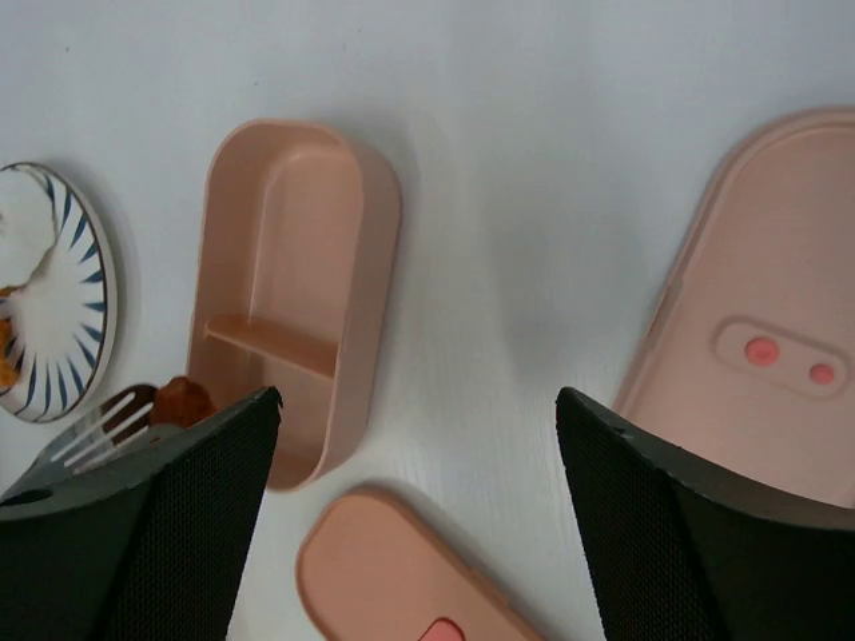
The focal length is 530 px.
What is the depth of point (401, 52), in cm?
26.8
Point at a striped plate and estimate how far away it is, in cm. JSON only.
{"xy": [63, 313], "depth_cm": 40.3}
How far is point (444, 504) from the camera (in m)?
0.276
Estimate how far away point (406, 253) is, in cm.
27.5
